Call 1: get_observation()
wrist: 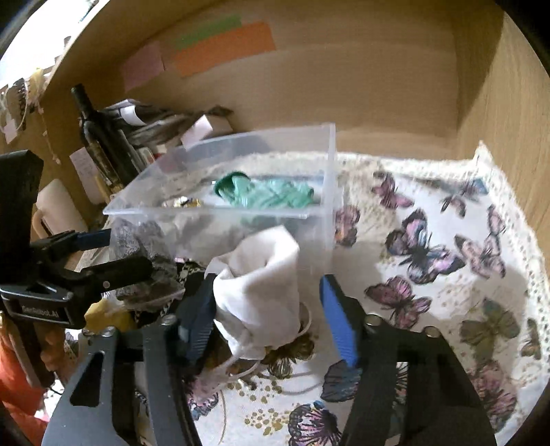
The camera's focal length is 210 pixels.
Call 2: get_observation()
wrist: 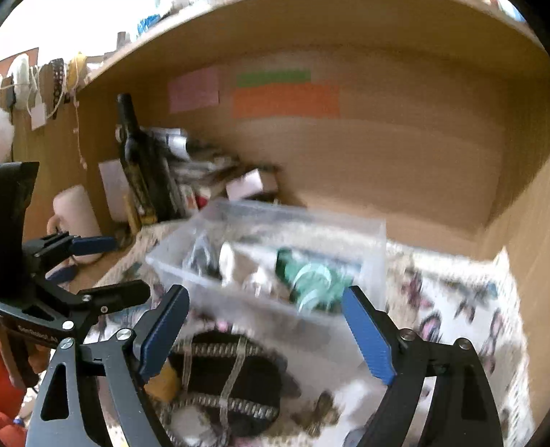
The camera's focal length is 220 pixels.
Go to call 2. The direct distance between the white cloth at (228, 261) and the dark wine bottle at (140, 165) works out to 9.4 inches.
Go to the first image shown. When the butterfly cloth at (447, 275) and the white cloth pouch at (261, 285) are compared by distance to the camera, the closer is the white cloth pouch.
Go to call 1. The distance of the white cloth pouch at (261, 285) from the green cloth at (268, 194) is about 5.0 inches.
